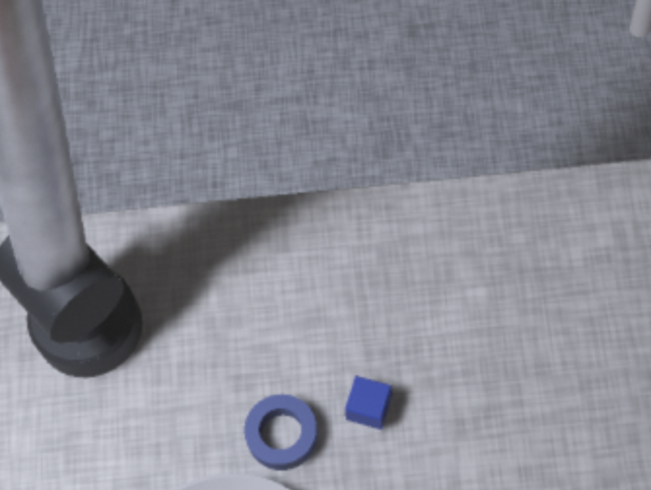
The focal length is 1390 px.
[request] Would you say the surface at 45,142 or the block near 368,403 is farther from the camera?
[reply] The block near 368,403
[request] From where this photo was taken, how far away is the surface at 137,12 in meters?
[reply] 1.946 m
[request] Is the separation between the surface at 414,479 and the camera under 0.5 m?
[reply] No
[request] Range to the surface at 241,6 in meters?
[reply] 1.939 m
[request] How far off is the surface at 360,391 from whoever took this picture in meters?
[reply] 1.033 m
[request] What's the 3D distance the block near 368,403 to the surface at 360,391 in meters?
[reply] 0.011 m
[request] From where this photo was taken, how far away is the surface at 34,310 in meters?
[reply] 0.977 m
[request] Distance of the surface at 558,37 from the lens in meters?
[reply] 1.887 m
